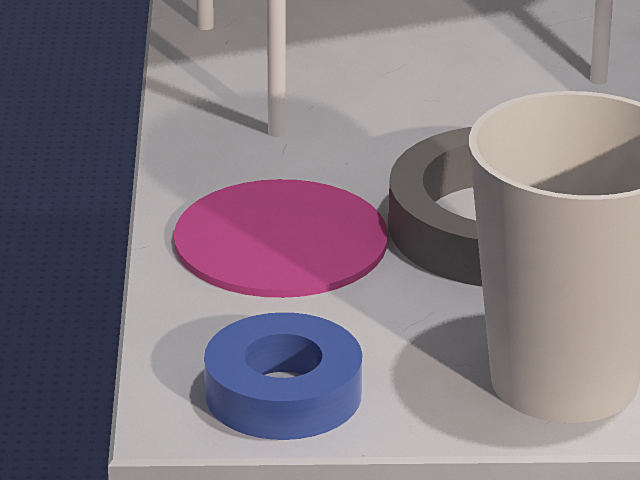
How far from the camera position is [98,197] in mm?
2735

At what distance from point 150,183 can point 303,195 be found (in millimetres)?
75

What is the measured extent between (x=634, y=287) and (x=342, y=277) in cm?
16.6

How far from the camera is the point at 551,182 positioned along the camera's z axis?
1.021m

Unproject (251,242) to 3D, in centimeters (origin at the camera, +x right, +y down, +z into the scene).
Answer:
(-3.1, 0.1, 111.5)

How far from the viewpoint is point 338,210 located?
1.139 meters

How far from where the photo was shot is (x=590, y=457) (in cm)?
98.4

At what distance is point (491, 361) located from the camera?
3.332 feet

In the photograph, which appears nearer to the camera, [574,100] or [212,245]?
[574,100]

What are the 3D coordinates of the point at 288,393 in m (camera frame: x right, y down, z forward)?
(-0.013, 0.061, 0.987)

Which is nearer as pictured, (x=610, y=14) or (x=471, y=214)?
(x=471, y=214)

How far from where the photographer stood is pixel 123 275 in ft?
8.520

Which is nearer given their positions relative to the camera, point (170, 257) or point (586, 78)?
point (170, 257)

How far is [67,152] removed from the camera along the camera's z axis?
9.255 feet

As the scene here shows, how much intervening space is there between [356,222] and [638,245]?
0.674 ft

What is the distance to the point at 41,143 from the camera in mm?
2839

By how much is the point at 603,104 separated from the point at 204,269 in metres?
0.201
